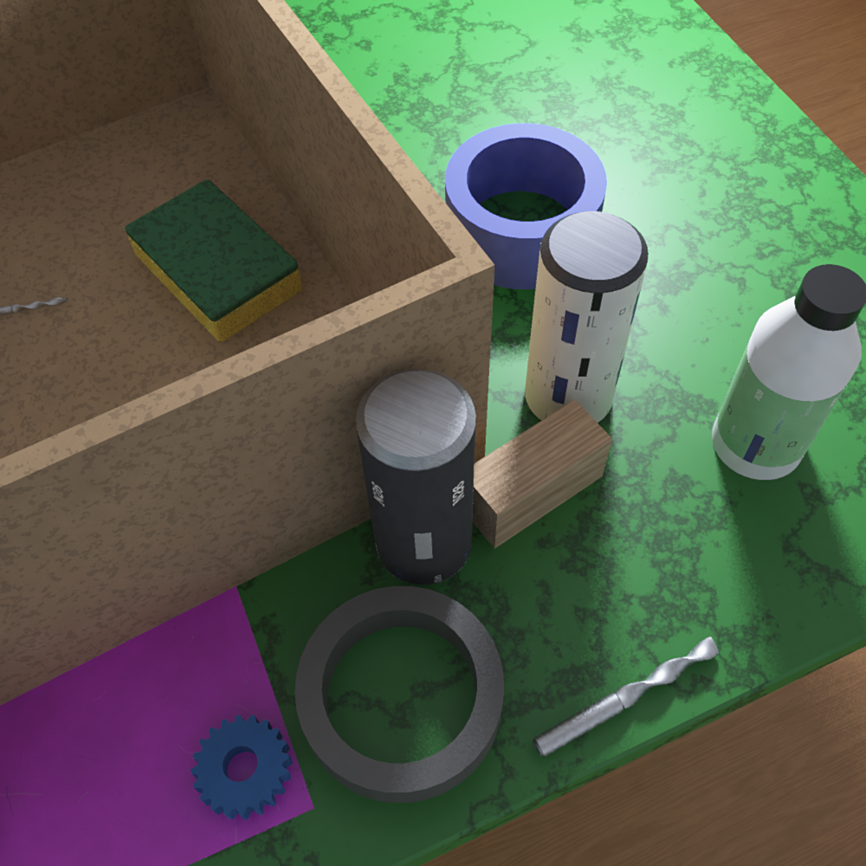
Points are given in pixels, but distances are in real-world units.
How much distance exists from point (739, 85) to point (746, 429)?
13.40 inches

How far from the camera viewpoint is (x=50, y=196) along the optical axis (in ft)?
2.239

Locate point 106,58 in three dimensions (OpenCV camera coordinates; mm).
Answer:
(-230, -264, 681)

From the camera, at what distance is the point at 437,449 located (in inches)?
16.32

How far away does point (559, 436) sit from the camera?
524 mm

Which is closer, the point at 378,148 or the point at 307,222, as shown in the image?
the point at 378,148

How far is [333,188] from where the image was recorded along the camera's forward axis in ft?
1.812

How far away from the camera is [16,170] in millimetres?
697

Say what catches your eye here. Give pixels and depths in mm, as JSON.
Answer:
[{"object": "bottle", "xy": [791, 375], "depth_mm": 475}]

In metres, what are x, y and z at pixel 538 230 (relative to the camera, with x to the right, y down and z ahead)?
(0.065, -0.124, 0.595)

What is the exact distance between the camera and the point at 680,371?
59.6 cm

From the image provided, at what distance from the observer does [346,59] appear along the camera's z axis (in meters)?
0.759

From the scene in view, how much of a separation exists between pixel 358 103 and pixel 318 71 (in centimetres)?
3.3

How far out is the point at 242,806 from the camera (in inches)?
17.92

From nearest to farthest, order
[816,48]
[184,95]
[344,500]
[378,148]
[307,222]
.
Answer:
[378,148]
[344,500]
[307,222]
[184,95]
[816,48]

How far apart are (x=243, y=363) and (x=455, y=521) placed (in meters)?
0.136

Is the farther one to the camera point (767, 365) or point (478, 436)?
point (478, 436)

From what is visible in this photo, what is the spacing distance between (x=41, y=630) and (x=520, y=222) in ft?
1.172
